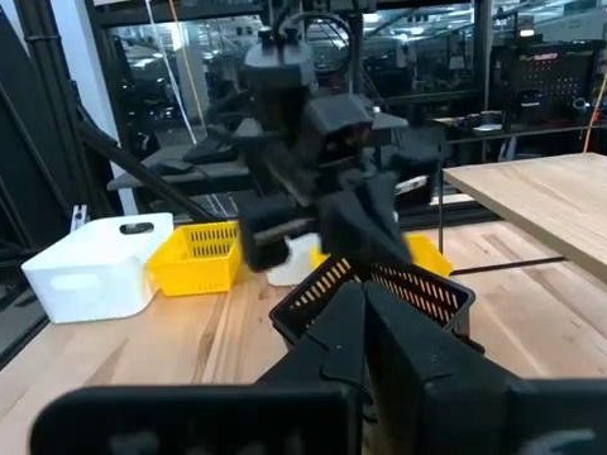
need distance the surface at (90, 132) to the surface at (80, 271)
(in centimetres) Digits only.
26
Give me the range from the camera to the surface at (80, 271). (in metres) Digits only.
0.51
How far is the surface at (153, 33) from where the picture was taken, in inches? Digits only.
132
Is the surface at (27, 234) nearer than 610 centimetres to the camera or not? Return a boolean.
True
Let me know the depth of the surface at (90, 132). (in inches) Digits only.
26
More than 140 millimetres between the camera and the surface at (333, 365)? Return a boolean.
False
